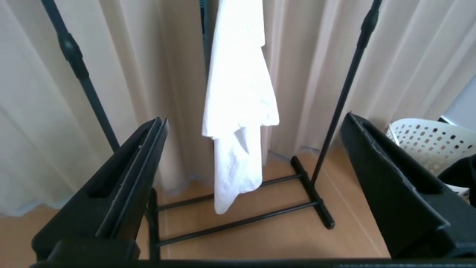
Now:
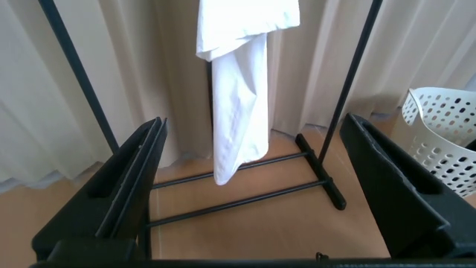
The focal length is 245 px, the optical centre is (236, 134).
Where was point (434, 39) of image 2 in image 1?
[414, 73]
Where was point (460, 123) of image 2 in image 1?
[437, 149]
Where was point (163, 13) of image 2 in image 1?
[173, 66]
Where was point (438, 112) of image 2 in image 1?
[418, 139]
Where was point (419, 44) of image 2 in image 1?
[401, 78]
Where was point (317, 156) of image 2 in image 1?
[310, 178]
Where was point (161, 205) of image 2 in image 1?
[169, 226]
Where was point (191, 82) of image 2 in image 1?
[196, 119]
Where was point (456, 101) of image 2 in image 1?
[433, 130]
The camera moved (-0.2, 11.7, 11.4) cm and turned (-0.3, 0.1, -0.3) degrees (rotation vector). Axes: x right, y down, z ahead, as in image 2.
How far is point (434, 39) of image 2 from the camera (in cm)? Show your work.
Same point in image 1: (414, 73)
Lens distortion: small
Without the rotation = (414, 73) rotated by (0.3, -0.1, 0.3) degrees = (414, 73)
Parallax in y = 73 - 39 = 34 px
Pixels from centre = 73 - 134 = -61 px
Depth = (focal length × move down - pixels from centre × move ahead) / parallax = (245 × 11.7 - (-61) × 11.4) / 34 = (2866.5 - (-695.4)) / 34 = 3561.9 / 34 = 104.8 cm
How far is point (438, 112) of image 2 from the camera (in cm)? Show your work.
Same point in image 1: (418, 139)
Lens distortion: small
Without the rotation = (418, 139) rotated by (0.3, -0.1, 0.3) degrees = (417, 139)
Parallax in y = 139 - 112 = 27 px
Pixels from centre = 139 - 134 = 5 px
Depth = (focal length × move down - pixels from centre × move ahead) / parallax = (245 × 11.7 - 5 × 11.4) / 27 = (2866.5 - 57) / 27 = 2809.5 / 27 = 104.1 cm
